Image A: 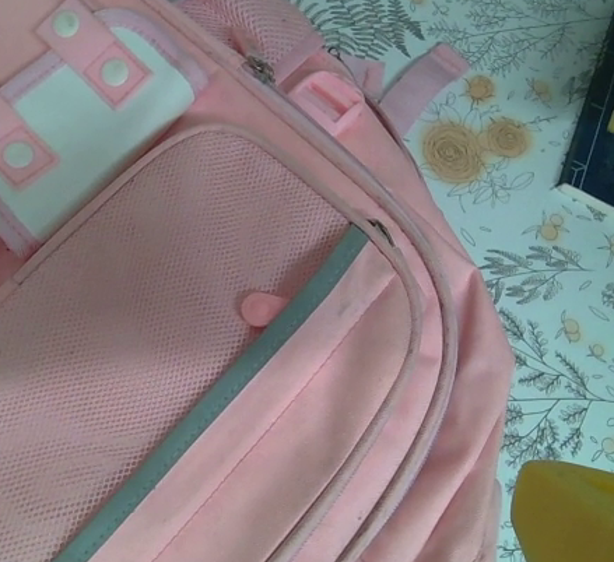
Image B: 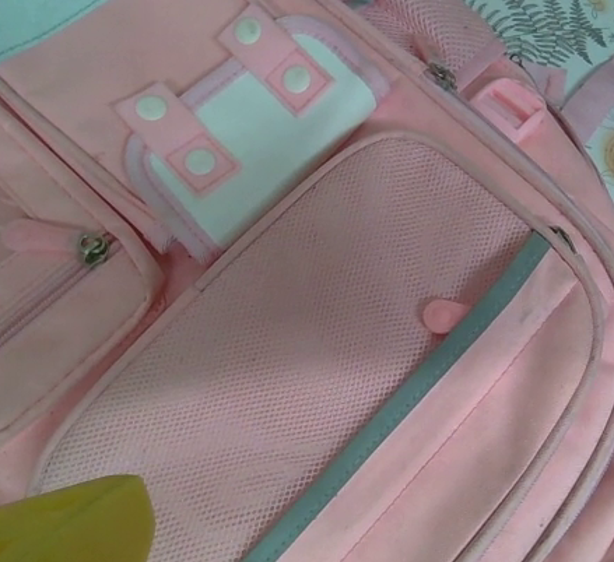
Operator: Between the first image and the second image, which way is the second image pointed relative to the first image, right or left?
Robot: Left.
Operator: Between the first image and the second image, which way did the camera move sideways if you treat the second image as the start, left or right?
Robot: Right.
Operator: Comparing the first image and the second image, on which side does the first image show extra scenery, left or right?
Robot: Right.
